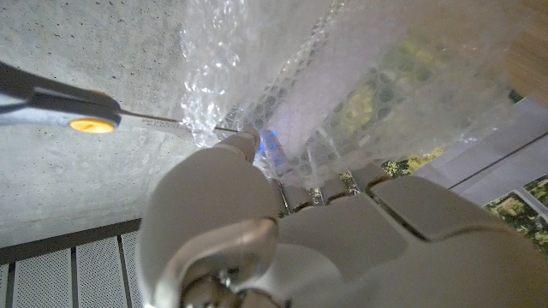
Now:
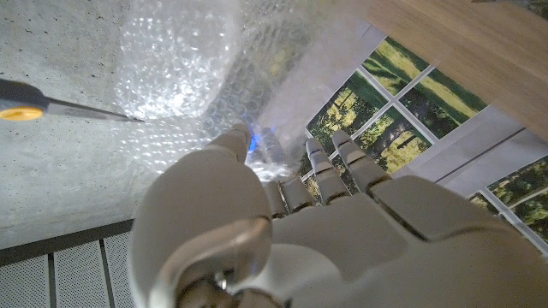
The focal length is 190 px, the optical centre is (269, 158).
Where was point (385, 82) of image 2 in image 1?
[408, 76]
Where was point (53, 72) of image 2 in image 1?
[78, 74]
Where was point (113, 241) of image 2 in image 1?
[130, 238]
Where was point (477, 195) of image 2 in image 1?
[511, 195]
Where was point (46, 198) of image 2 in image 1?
[70, 194]
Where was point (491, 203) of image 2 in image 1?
[529, 204]
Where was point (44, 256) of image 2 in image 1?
[68, 249]
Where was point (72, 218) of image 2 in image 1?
[93, 214]
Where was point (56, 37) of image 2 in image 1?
[81, 40]
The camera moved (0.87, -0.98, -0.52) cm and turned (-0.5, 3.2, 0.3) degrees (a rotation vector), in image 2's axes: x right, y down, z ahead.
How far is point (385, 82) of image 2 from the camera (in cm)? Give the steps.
Match in image 1: (408, 76)
Lens distortion: small, but non-square pixels can throw off triangulation
Estimated depth ≈ 43.6 cm
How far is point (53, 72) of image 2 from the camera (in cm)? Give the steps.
Match in image 1: (78, 74)
Lens distortion: small, but non-square pixels can throw off triangulation
Estimated depth ≈ 57.7 cm
